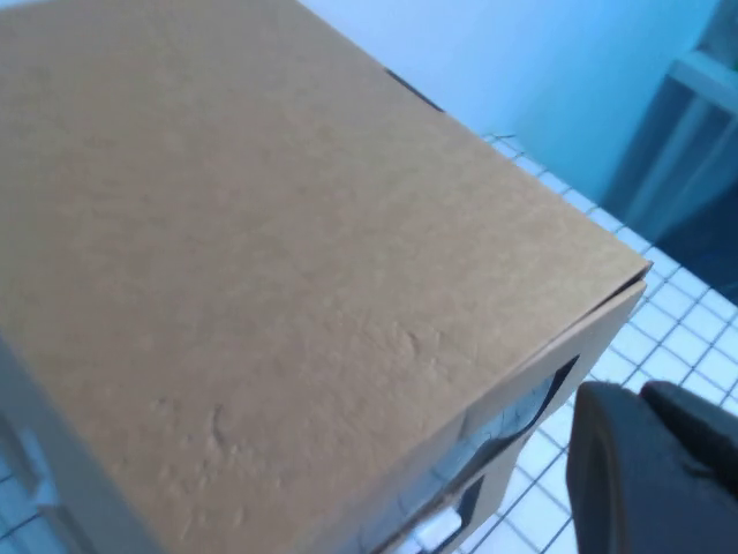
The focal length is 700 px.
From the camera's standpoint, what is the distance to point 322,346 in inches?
11.85

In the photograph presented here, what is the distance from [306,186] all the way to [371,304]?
82 mm

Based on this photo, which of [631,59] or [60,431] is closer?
[60,431]

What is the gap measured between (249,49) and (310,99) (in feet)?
0.194

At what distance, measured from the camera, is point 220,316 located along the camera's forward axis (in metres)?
0.302

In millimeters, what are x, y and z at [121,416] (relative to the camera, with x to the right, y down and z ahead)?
(-90, 49, 264)

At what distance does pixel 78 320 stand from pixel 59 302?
0.012 m

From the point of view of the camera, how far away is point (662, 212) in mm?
1475

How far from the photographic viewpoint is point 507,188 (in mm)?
388

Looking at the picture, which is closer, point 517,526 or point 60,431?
point 60,431

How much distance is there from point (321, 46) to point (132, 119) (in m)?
0.141

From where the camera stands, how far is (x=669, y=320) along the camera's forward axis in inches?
30.25

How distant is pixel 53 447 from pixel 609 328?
0.901 ft

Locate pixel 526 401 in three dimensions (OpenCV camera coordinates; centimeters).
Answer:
(8.3, 6.0, 36.1)

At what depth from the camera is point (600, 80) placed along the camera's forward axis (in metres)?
1.070

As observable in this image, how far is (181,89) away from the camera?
399mm

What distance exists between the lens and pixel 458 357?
0.309m

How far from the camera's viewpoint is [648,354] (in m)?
0.729

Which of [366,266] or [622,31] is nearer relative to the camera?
[366,266]

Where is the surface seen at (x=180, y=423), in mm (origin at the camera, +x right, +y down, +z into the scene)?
(-69, 53, 266)

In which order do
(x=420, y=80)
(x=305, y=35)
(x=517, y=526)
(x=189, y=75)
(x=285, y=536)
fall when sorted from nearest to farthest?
(x=285, y=536), (x=189, y=75), (x=305, y=35), (x=517, y=526), (x=420, y=80)

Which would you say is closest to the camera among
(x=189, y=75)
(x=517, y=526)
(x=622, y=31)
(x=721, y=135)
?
(x=189, y=75)

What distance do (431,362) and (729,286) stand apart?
58.33 inches
